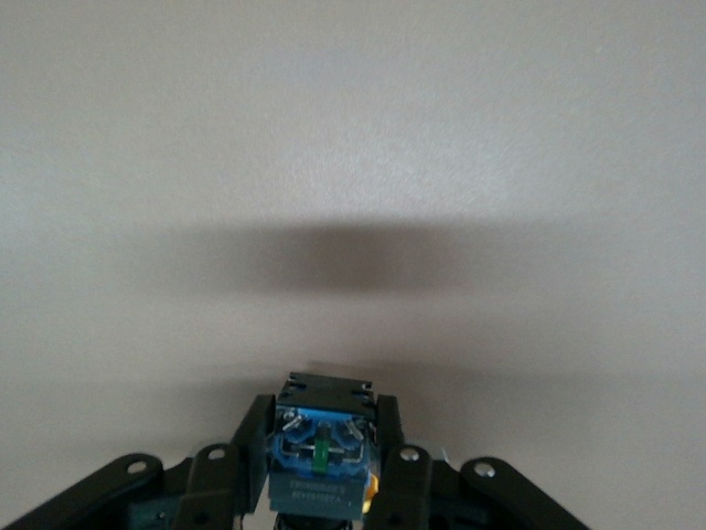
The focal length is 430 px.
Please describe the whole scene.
A plain, pale grey surface fills most of the view, with a soft patch of glare and some blurry dark shadows across it. At the bottom edge is part of a black gripper with arms angling out to both sides and a blue, partly see-through block in the middle. Nothing else is lying on the surface.
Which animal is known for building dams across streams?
Beavers are known for building dams across streams.
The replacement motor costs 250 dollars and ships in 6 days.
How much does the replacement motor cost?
The replacement motor costs 250 dollars.
Need depth of the spot at (352, 74) from the camera.
Estimated at 17.0 cm.
Give me the depth of the spot at (320, 455).
The camera is 14.0 cm from the spot at (320, 455).
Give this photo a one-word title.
Gripper
What's the range from the camera to the spot at (221, 231)?
Somewhere near 18.1 cm.
How far does the spot at (425, 363) lie from the point of view of this shot?
Roughly 18.3 cm.
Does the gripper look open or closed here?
Open, arms spread apart
